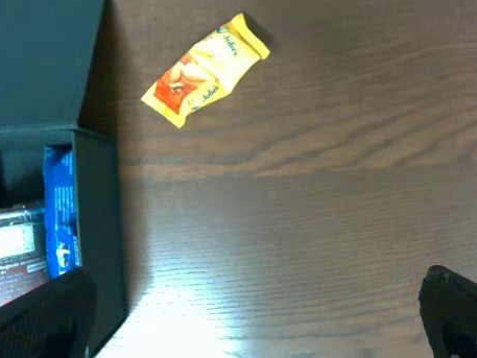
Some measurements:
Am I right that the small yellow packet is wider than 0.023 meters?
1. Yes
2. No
1.
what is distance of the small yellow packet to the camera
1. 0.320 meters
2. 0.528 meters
1.
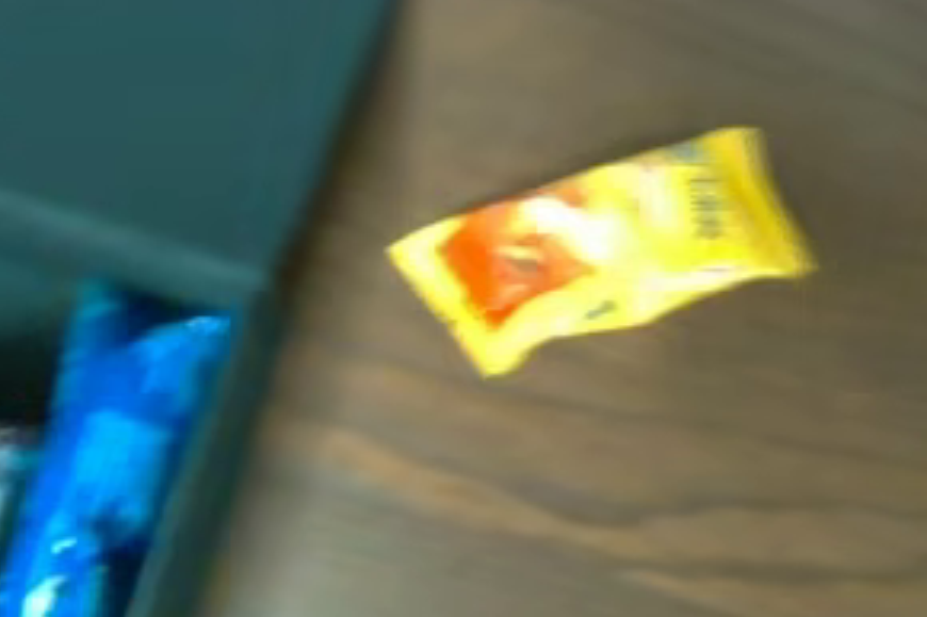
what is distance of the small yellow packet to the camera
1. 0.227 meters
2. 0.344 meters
2.
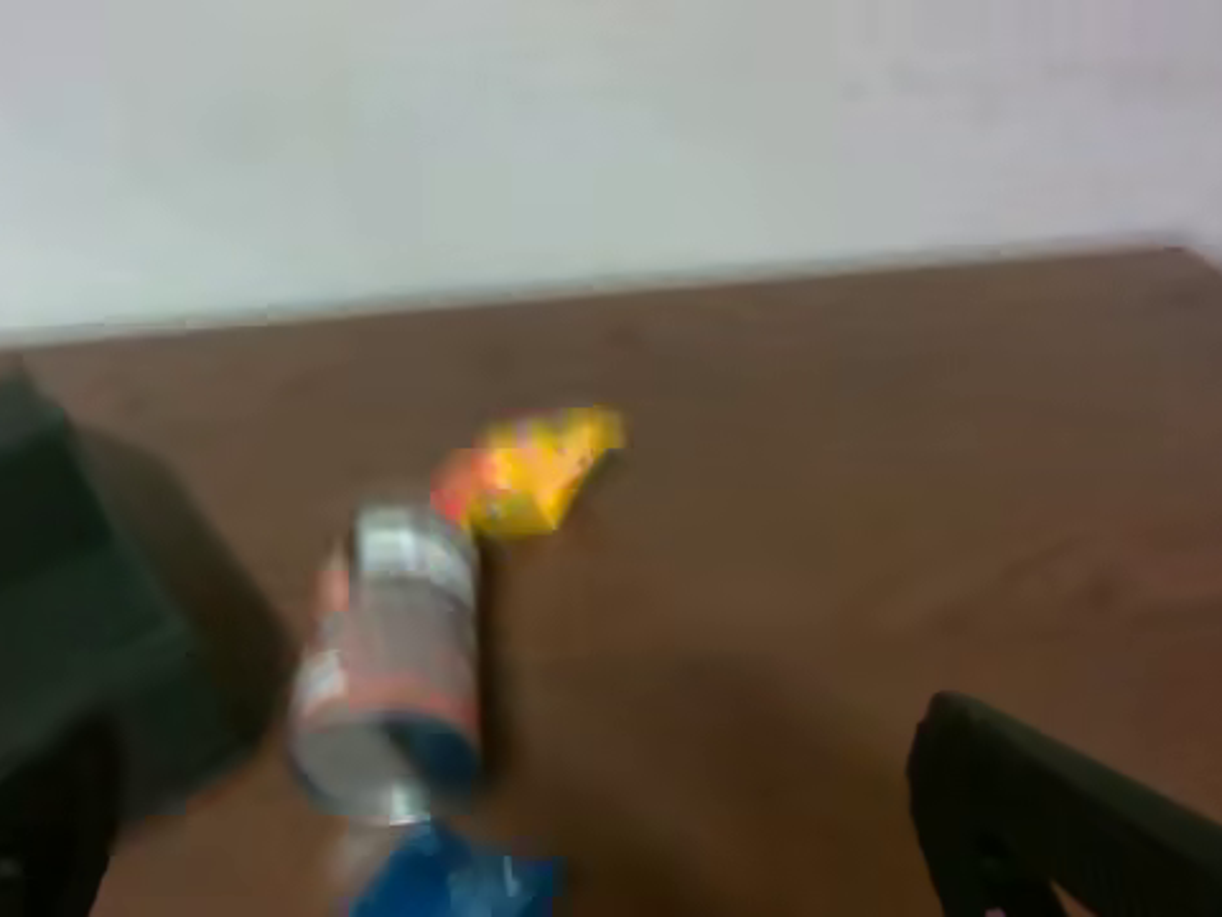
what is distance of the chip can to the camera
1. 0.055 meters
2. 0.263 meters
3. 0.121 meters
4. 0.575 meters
2.
